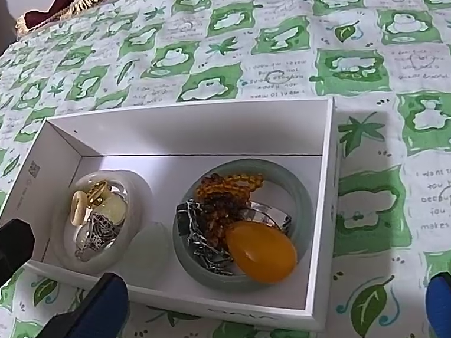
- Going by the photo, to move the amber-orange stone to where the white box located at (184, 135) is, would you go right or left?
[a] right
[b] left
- b
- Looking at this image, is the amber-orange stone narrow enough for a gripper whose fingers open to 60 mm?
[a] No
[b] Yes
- b
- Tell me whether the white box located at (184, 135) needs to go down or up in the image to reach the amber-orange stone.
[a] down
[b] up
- a
